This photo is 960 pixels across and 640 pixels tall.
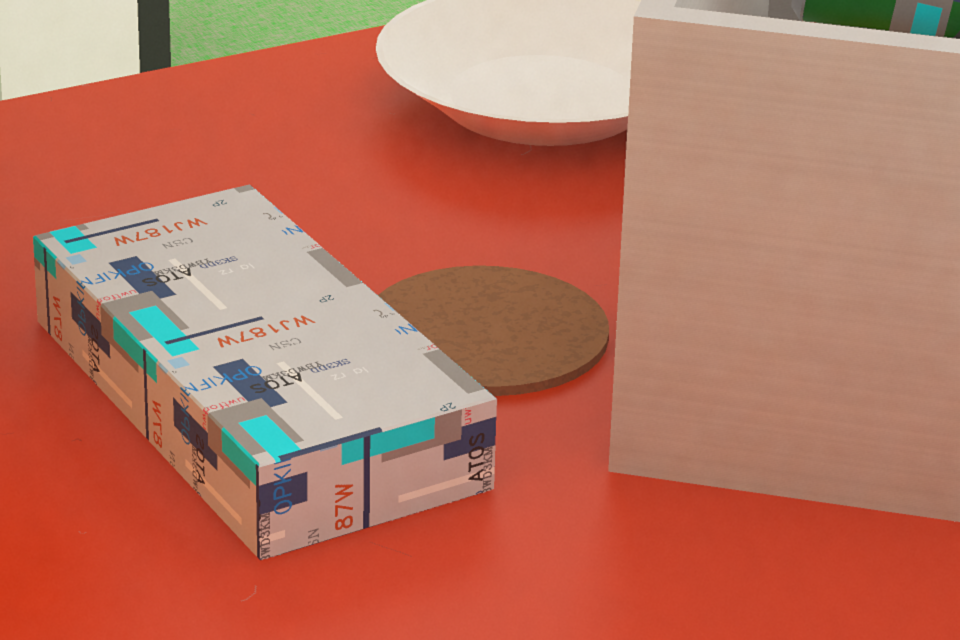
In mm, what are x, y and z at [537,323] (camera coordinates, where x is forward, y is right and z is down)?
(1074, 21, 1)

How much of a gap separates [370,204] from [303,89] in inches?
4.48

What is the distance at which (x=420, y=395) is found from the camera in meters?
0.96

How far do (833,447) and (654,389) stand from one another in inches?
2.49

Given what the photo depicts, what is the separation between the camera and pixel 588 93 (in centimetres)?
125.3

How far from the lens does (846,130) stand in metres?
0.91

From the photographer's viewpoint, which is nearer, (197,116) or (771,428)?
(771,428)

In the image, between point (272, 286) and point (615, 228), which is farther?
point (615, 228)

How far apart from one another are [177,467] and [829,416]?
0.728 ft

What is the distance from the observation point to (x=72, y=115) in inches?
48.42

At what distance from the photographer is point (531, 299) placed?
109.0 cm

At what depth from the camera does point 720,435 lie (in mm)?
975

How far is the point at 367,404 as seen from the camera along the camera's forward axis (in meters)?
0.95

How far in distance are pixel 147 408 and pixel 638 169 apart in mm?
194

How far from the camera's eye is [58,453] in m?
0.99

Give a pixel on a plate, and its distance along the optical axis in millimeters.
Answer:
(518, 65), 1277 millimeters

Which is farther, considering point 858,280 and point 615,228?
point 615,228

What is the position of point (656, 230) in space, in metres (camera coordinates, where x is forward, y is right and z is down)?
(0.944, 0.058, -0.029)
